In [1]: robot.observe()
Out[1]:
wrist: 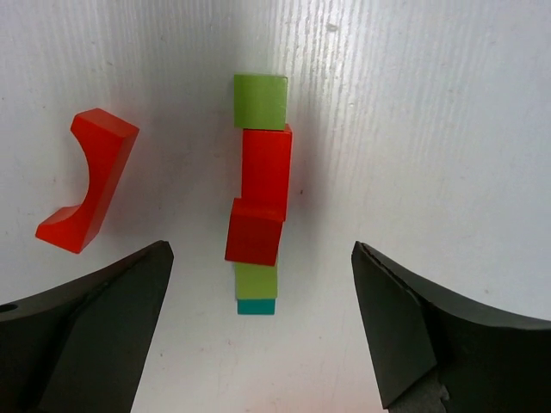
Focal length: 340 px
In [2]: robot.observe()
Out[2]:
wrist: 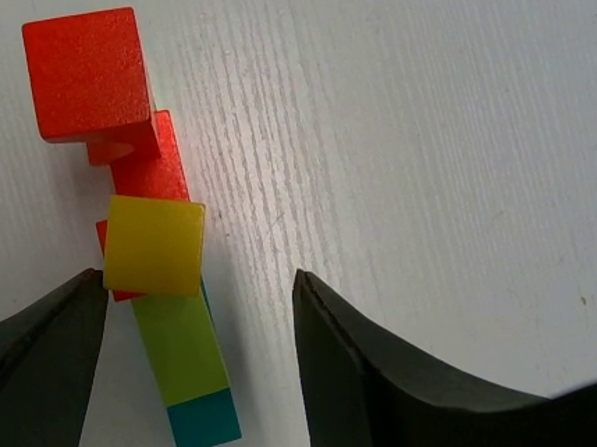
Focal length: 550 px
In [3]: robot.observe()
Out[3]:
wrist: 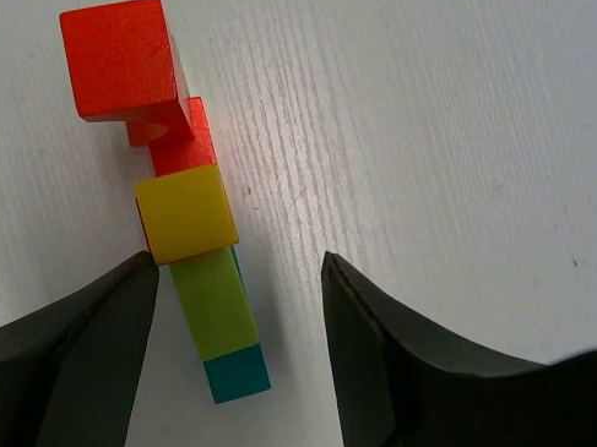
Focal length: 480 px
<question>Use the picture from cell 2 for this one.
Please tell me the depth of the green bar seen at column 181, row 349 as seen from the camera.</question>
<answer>Somewhere near 19.0 centimetres.</answer>
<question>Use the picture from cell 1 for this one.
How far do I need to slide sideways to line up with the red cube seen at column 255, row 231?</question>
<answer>Maybe 0.3 centimetres left.</answer>
